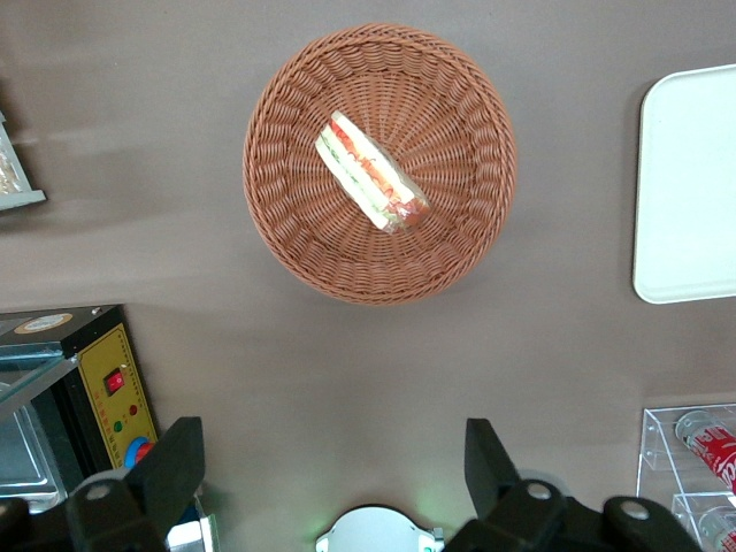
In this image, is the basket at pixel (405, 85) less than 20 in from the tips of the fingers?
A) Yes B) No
A)
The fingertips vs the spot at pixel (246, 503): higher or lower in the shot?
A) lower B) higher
B)
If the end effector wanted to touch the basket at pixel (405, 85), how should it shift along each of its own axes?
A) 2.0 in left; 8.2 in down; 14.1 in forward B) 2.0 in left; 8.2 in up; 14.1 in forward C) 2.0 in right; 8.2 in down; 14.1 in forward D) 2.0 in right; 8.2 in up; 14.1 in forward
D)
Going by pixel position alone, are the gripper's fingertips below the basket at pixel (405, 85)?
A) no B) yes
B)
